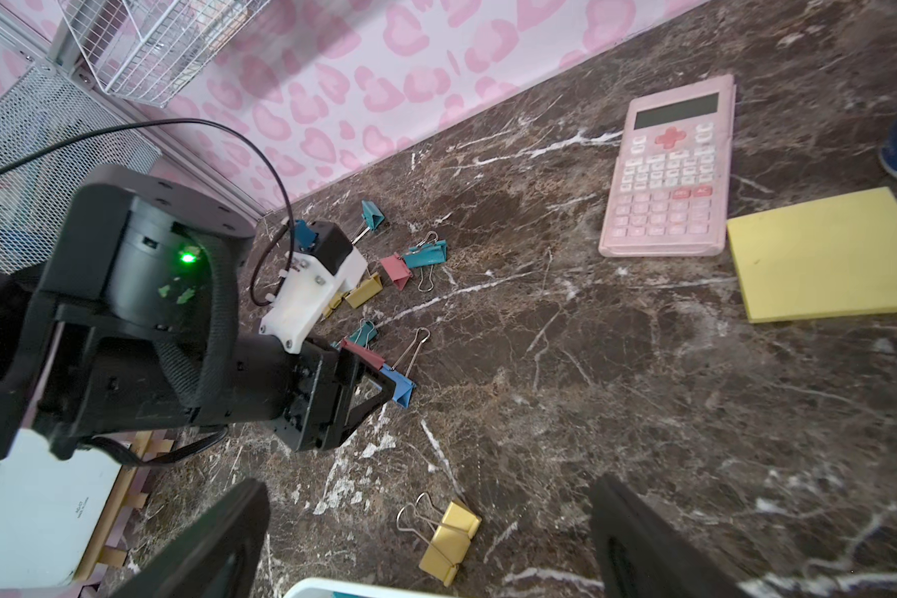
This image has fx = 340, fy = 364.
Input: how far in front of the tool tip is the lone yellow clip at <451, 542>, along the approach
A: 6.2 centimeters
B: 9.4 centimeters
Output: B
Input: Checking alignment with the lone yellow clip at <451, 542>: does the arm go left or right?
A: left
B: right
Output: B
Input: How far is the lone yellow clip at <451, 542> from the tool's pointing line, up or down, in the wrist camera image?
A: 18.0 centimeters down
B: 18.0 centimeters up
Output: A
